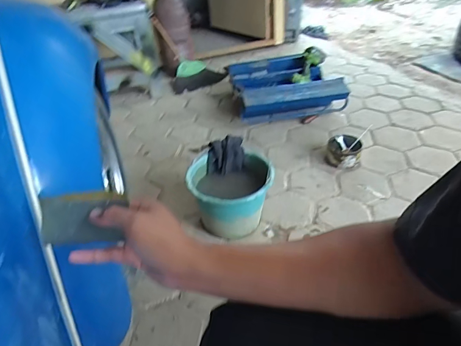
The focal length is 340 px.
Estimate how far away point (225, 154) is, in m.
1.233
